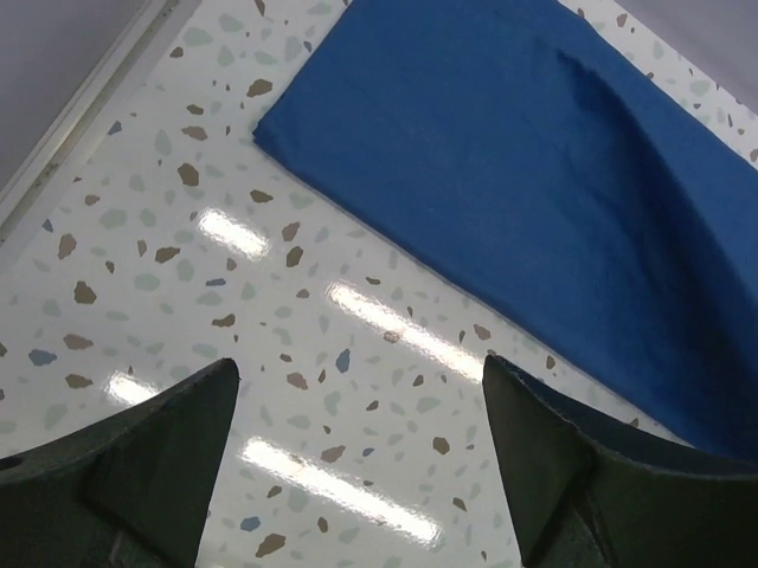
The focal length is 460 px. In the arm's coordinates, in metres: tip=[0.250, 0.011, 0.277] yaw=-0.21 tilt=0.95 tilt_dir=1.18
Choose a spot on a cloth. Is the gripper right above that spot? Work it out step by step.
Cloth: pixel (480, 129)
Where the gripper would land: (297, 341)
Offset right in the image ≈ 0.178 m
Offset up in the image ≈ 0.214 m
Image right, in the arm's axes = (cos(yaw), sin(yaw)) = (cos(-0.21), sin(-0.21)) = (0.978, -0.208)
Image up, in the arm's axes = (-sin(yaw), cos(yaw)) = (0.208, 0.978)
Move = offset right × image right + offset up × image up = 0.178 × (0.978, -0.208) + 0.214 × (0.208, 0.978) = (0.219, 0.172) m
Target = tip + move = (0.250, 0.011) + (0.219, 0.172) = (0.469, 0.183) m
Distance to move = √(0.219² + 0.172²) = 0.278 m
Lined up (within 0.02 m)? 0.278 ≥ 0.02, so no
